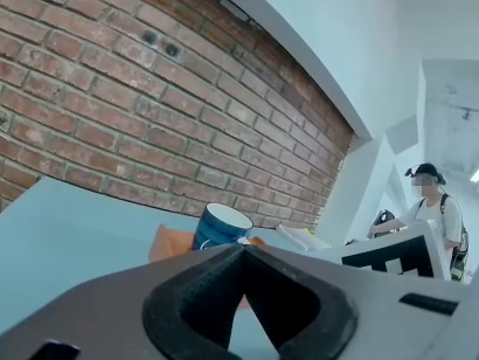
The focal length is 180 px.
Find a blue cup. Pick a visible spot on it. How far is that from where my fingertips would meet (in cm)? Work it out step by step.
Where the fingertips would meet: pixel (250, 241), depth ≈ 11.0 cm
Blue cup: pixel (221, 226), depth ≈ 20.9 cm
Forward = object depth - fingertip depth = 20.9 - 11.0 = 9.9 cm
Right of the fingertips ≈ -2.9 cm
Down from the fingertips ≈ 2.7 cm
Total distance = √(forward² + right² + down²) = √(9.9² + (-2.9)² + 2.7²) = 10.7 cm
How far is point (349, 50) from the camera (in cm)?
60.4
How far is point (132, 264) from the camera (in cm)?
24.9
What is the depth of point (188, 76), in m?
0.457
